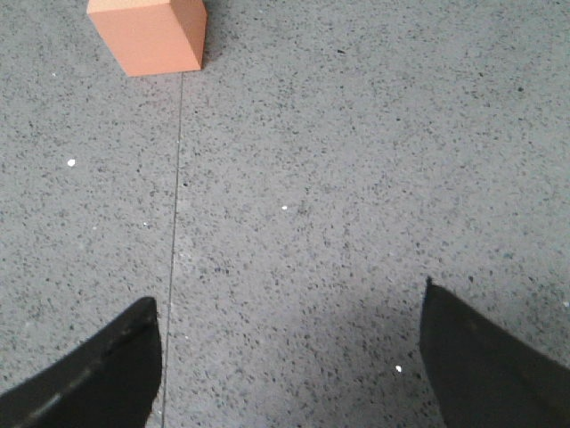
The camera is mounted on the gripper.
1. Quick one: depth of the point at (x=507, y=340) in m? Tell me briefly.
Relative to the camera, the point at (x=507, y=340) sits at a depth of 0.085 m.
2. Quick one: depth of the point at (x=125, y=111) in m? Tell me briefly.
Relative to the camera, the point at (x=125, y=111) sits at a depth of 0.334 m.
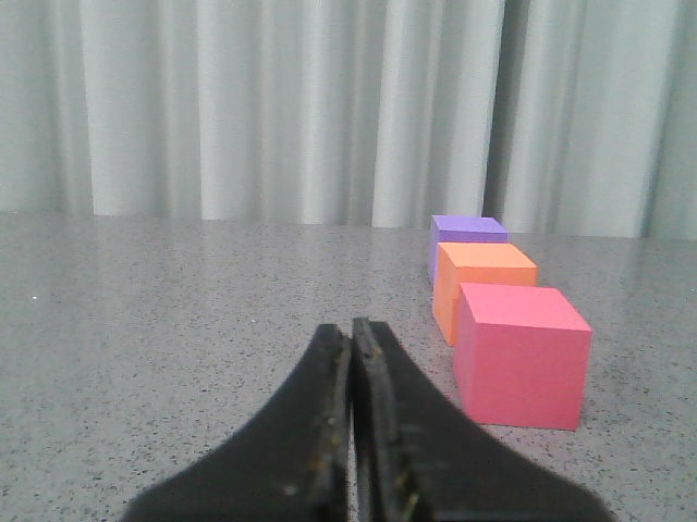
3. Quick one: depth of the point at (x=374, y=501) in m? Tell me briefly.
Relative to the camera, the point at (x=374, y=501) sits at a depth of 0.083 m.
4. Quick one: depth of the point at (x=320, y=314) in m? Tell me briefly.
Relative to the camera, the point at (x=320, y=314) sits at a depth of 0.434 m.
